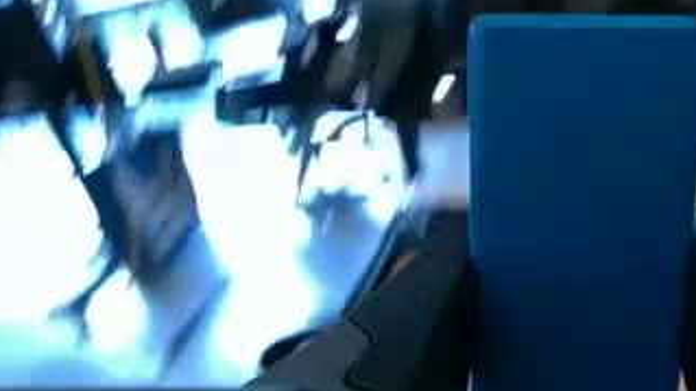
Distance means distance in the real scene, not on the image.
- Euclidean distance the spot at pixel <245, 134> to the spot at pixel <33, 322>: 1.12 m
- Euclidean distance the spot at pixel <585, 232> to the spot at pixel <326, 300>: 2.42 m
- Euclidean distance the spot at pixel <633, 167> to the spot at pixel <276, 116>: 3.25 m
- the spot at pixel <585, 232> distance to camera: 0.09 m
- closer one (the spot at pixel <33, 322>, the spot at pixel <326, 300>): the spot at pixel <326, 300>
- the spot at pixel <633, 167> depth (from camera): 0.09 m
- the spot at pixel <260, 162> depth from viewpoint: 3.44 m
